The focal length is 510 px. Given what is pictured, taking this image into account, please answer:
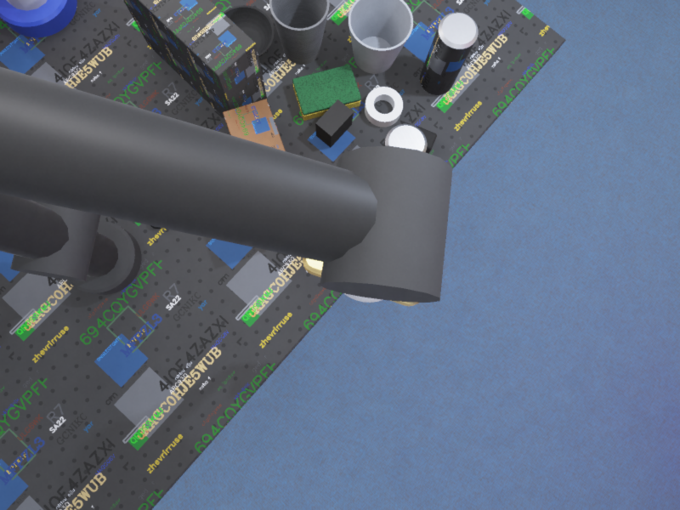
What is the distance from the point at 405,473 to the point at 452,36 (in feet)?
3.62

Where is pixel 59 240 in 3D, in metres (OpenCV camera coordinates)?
(-0.302, -0.016, 0.553)

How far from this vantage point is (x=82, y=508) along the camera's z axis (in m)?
0.67

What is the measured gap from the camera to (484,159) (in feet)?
4.99

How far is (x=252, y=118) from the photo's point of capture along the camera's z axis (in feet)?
2.24

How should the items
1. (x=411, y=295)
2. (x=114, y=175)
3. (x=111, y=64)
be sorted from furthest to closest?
(x=111, y=64)
(x=411, y=295)
(x=114, y=175)

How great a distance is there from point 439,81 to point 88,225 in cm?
51.4

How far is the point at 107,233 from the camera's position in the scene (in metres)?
0.70

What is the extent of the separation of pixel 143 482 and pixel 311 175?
1.910ft

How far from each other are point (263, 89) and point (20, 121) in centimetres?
53.9

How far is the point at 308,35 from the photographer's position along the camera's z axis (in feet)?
2.33

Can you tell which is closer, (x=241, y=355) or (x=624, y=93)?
(x=241, y=355)

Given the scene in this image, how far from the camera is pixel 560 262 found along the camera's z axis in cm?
147.6

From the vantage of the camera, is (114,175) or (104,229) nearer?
(114,175)

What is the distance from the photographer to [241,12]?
0.79 metres

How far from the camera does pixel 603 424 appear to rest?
140.1 cm

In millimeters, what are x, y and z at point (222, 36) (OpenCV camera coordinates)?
(-143, -264, 623)

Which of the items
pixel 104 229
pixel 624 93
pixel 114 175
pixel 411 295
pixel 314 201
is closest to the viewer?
pixel 114 175

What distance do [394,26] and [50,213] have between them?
1.776 ft

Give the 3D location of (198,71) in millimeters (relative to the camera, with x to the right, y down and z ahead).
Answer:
(-186, -241, 675)

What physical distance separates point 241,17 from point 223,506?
45.39 inches

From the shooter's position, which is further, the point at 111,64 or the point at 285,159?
the point at 111,64

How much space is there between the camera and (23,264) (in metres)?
0.55
